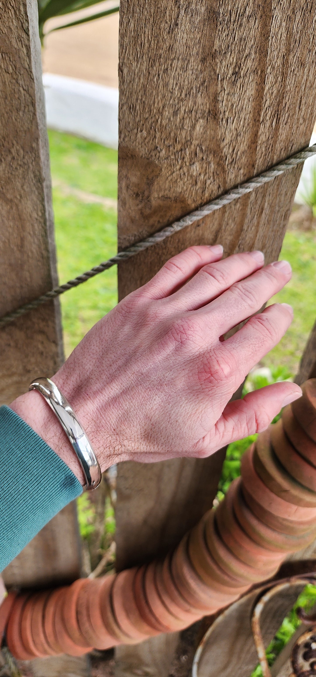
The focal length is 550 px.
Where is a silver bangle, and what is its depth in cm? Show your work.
Location: (70, 429)
Endpoints: (42, 377), (99, 483)
Span in the image = sqrt((99 - 42)^2 + (483 - 377)^2) = 120 px
True span ≈ 6.5 cm
Depth = focal length * true span / span in the image = 550 * 6.5 / 120 = 29.8 cm
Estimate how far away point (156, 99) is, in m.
0.301
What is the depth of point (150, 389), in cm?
29.8
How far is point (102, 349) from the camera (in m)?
0.308
